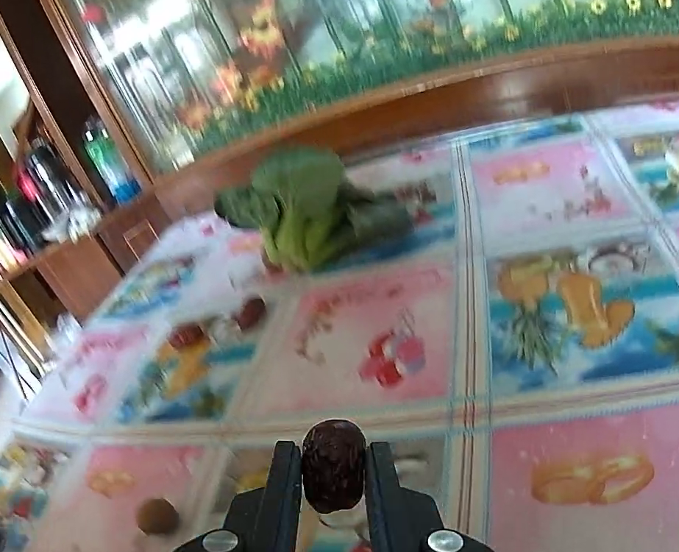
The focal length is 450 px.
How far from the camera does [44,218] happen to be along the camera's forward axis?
1.475 m

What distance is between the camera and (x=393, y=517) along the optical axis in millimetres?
81

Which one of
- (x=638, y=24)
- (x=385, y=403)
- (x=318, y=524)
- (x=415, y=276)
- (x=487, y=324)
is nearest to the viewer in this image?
(x=318, y=524)

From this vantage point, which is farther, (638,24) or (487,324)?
(638,24)

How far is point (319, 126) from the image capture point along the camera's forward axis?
3.796 ft

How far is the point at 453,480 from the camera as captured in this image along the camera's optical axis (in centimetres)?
17.5

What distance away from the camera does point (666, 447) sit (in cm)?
14.2

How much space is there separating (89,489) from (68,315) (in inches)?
73.11

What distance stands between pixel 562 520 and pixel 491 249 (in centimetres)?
20.5

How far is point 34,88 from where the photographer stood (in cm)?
120.2

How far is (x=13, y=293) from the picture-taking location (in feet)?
5.485

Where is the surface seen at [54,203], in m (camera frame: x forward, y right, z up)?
(1.526, -1.113, 0.322)

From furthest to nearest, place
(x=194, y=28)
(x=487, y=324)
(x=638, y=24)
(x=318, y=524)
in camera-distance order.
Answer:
(x=194, y=28) → (x=638, y=24) → (x=487, y=324) → (x=318, y=524)

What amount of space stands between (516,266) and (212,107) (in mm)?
1194

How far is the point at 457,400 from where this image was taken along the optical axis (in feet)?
0.695

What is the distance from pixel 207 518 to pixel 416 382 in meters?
0.133

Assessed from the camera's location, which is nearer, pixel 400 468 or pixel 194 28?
pixel 400 468

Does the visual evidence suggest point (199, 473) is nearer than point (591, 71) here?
Yes

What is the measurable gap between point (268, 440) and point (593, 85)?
113.3 centimetres

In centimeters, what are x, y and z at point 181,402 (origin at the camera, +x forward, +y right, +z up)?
(30.0, -11.3, -8.8)

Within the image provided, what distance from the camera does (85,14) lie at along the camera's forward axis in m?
1.118

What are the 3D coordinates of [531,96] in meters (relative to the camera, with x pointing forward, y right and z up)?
(1.001, 0.473, 0.460)
